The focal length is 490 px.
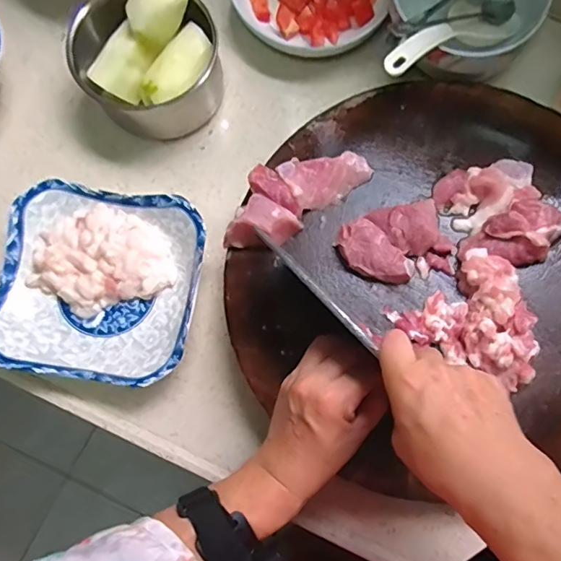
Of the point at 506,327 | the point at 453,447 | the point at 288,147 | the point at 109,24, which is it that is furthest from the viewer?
the point at 109,24

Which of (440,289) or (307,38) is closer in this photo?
(440,289)

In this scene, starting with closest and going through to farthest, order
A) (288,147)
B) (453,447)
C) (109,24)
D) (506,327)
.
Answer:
(453,447) → (506,327) → (288,147) → (109,24)

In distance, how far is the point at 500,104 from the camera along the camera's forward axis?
49.1 cm

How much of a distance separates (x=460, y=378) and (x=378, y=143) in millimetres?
270

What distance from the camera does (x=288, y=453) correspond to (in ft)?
1.091

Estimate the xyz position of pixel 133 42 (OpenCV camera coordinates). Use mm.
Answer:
(-134, -220, 537)

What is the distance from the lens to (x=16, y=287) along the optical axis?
0.495 metres

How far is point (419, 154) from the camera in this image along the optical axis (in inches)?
18.33

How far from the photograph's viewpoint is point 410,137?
476 mm

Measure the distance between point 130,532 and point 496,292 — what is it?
1.063 feet

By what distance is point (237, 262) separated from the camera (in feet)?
1.479

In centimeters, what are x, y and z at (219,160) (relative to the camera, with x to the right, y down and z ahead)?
(-5.8, -11.7, 54.4)

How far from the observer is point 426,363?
0.287m

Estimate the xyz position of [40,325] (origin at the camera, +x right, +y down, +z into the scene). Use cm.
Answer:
(-21.6, 4.7, 48.5)

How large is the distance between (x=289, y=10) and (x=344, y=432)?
0.452 metres

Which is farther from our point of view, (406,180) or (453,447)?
(406,180)

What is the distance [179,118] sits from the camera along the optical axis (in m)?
0.531

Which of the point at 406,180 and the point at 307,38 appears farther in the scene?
the point at 307,38

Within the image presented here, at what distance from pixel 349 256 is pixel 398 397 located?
17.0 centimetres

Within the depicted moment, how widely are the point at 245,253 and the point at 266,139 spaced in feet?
0.508

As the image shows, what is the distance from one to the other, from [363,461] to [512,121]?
0.369 metres

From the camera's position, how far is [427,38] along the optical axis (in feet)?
1.542
